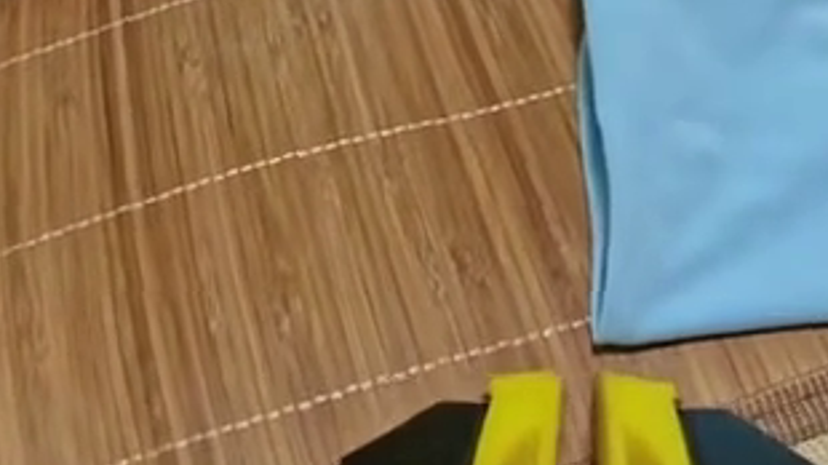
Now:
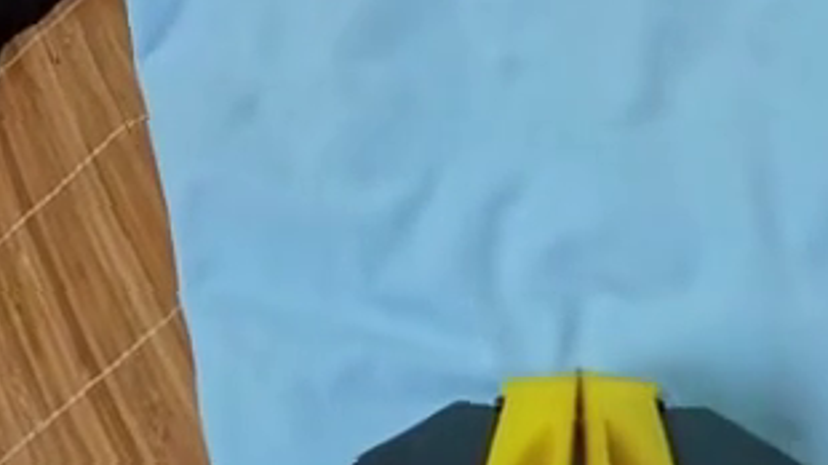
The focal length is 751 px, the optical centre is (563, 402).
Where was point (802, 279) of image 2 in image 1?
out of view
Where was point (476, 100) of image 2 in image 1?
out of view
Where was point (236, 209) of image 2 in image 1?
out of view
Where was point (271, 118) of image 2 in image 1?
out of view
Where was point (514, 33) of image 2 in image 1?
out of view
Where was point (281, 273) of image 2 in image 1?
out of view
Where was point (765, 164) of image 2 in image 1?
out of view
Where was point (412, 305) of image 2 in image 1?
out of view
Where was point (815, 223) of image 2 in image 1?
out of view
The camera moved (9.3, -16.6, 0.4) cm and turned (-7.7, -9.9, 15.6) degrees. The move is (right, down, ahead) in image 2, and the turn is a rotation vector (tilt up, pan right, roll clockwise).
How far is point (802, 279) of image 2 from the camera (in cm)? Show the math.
Match in image 1: out of view, so can't triangulate
Depth ≈ 17.6 cm
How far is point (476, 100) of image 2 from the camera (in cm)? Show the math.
Match in image 1: out of view, so can't triangulate
Depth ≈ 18.5 cm
